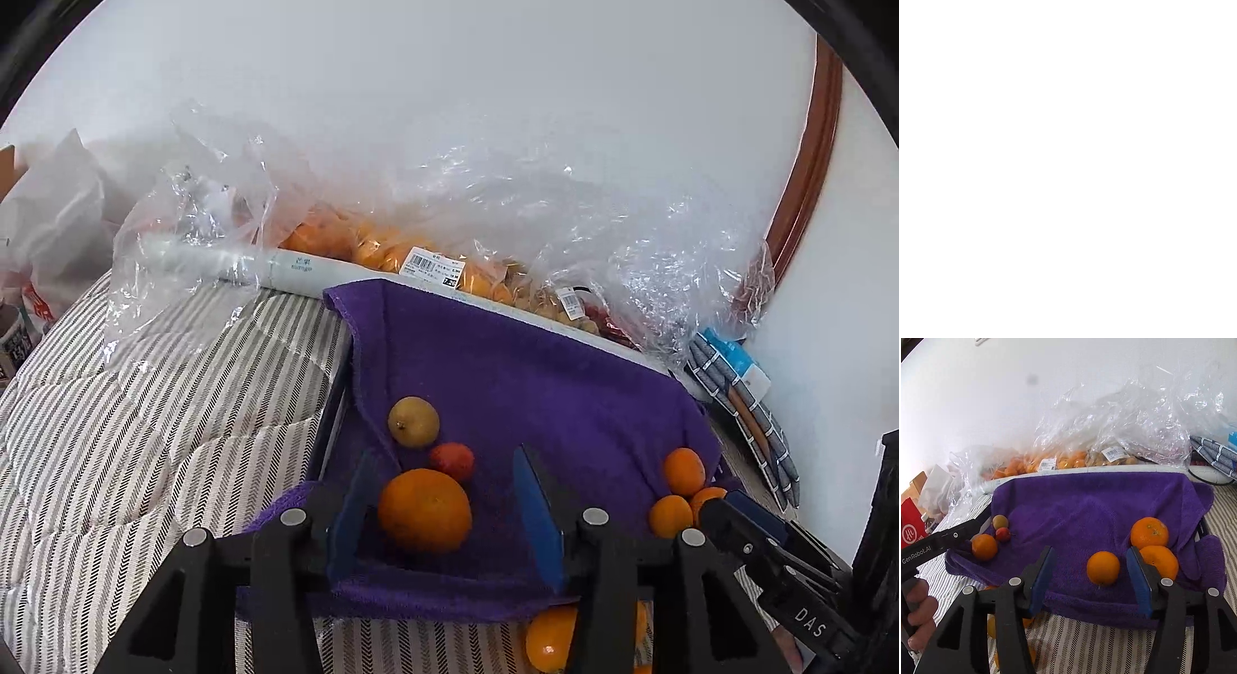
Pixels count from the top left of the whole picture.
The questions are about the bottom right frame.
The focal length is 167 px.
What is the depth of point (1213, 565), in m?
0.11
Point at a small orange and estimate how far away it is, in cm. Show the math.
Location: (1103, 568)
Opposite edges: (1086, 568), (1120, 568)
Size in the image = 1120 - 1086 = 34 px
Physical size ~ 3.1 cm
Depth = focal length * physical size / size in the image = 167 * 3.1 / 34 = 15.2 cm
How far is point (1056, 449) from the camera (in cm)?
38.7
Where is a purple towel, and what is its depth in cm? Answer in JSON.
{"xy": [1088, 507], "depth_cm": 25.1}
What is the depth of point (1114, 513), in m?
0.23
